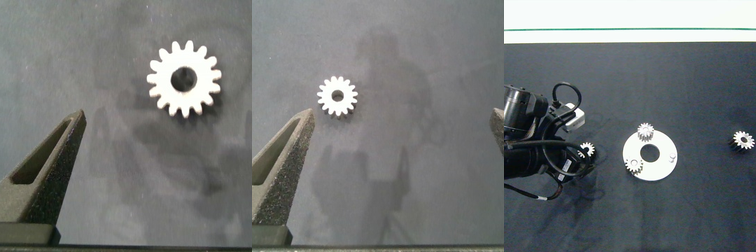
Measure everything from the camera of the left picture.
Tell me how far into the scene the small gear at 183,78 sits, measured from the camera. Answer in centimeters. It's 14.6 cm away.
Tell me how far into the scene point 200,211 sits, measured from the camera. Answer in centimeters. It's 16.6 cm away.
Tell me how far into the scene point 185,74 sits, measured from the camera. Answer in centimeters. It's 14.5 cm away.
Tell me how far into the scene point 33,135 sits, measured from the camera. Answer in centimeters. It's 17.6 cm away.
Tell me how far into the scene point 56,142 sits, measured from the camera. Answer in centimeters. It's 10.3 cm away.
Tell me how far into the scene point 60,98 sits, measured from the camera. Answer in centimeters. It's 16.7 cm away.
